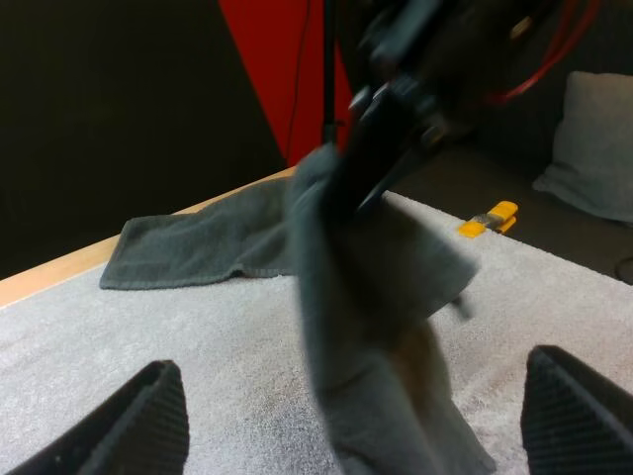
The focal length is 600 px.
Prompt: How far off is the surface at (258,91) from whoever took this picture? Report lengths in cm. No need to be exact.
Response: 146cm

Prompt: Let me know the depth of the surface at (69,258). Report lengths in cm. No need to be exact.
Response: 73cm

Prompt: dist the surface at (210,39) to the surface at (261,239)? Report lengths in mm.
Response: 731mm

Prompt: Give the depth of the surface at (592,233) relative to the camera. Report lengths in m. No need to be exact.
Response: 1.29m

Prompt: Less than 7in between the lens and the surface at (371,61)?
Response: No

